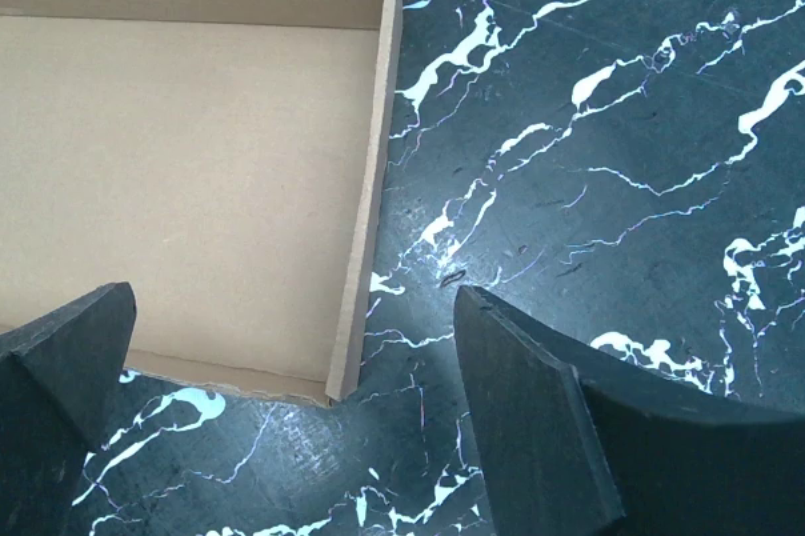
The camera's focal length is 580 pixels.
fingertip advance needed to reach the box seen at (x=100, y=120) = 6.6 in
the box seen at (x=100, y=120) lateral offset from the fingertips = 4.3 in left
